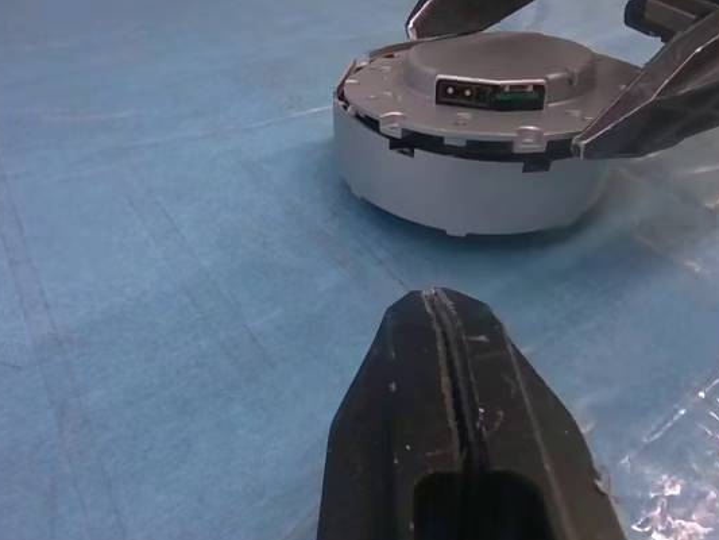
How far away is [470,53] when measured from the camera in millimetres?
154

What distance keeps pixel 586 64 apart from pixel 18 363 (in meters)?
0.166

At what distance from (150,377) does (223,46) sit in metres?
0.215

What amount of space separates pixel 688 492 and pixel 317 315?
0.090 meters

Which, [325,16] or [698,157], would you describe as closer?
[698,157]

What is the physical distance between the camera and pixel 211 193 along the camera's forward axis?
18.0cm

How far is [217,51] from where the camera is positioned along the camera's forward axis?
10.88 inches

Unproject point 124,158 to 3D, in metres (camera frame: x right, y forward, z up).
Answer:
(-0.088, 0.197, 0.041)

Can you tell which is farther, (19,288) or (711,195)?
(711,195)

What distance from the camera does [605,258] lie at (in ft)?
0.510

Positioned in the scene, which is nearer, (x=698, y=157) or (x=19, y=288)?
(x=19, y=288)

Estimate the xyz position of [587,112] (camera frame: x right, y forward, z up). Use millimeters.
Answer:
(60, 138, 42)

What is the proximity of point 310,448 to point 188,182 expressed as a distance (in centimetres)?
11.3

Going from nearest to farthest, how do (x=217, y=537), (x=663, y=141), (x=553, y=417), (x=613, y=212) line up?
(x=553, y=417) → (x=217, y=537) → (x=663, y=141) → (x=613, y=212)

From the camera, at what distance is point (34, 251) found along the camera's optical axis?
0.517ft

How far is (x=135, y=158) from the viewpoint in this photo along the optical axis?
0.648 ft

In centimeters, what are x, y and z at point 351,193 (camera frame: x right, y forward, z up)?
(-0.3, 17.9, 2.6)

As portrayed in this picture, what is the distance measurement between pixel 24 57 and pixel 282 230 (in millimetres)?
205

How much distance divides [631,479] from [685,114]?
0.265 feet

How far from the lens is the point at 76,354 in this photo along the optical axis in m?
0.128

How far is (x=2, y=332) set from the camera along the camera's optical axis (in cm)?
13.4

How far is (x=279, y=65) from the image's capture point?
0.264 m

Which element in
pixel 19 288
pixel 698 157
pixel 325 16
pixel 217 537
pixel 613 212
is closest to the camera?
pixel 217 537
